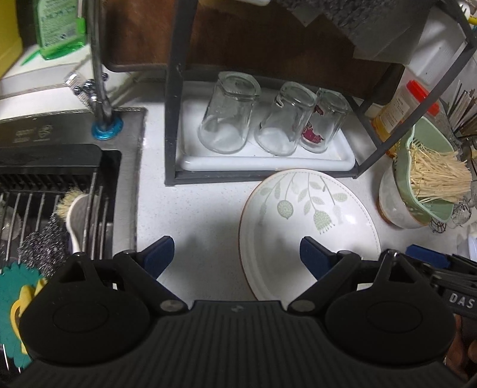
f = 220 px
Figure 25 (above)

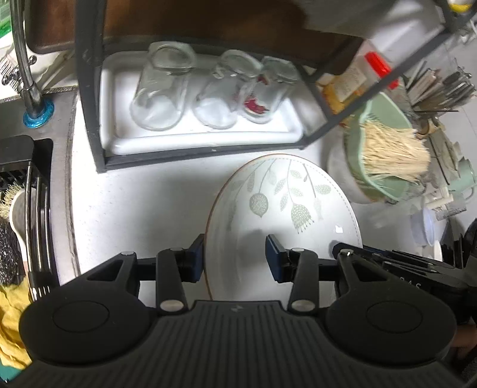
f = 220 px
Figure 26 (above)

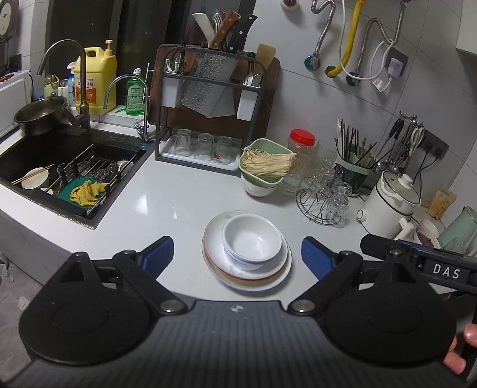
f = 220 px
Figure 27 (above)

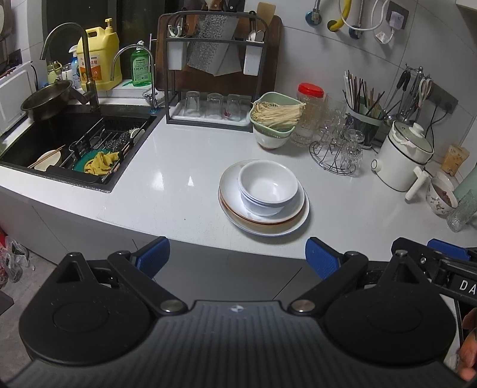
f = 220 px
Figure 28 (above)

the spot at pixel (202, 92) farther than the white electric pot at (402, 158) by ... 169 millimetres
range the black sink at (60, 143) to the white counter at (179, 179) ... 772 millimetres
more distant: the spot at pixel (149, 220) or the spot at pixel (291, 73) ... the spot at pixel (291, 73)
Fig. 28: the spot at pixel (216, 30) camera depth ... 490 millimetres
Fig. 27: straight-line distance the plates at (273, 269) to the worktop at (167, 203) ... 317 millimetres
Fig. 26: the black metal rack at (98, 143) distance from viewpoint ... 145 millimetres
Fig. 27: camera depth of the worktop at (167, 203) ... 564 millimetres
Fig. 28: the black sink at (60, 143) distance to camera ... 793 millimetres
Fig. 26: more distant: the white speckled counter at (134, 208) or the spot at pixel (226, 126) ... the spot at pixel (226, 126)
